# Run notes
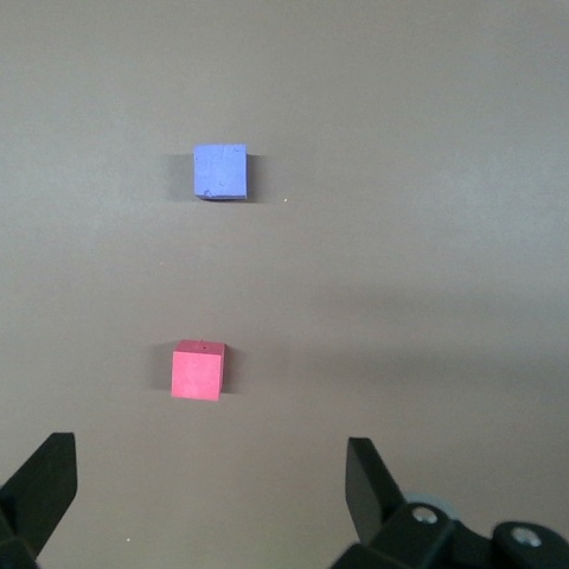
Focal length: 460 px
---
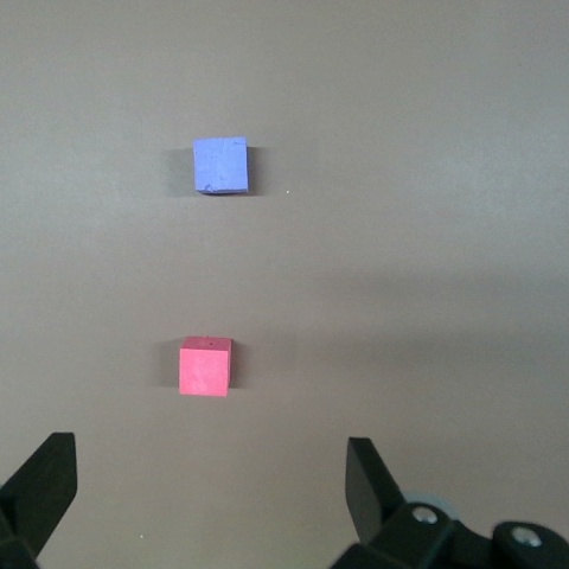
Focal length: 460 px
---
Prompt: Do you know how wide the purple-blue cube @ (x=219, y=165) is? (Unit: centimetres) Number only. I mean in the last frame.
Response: 6.5

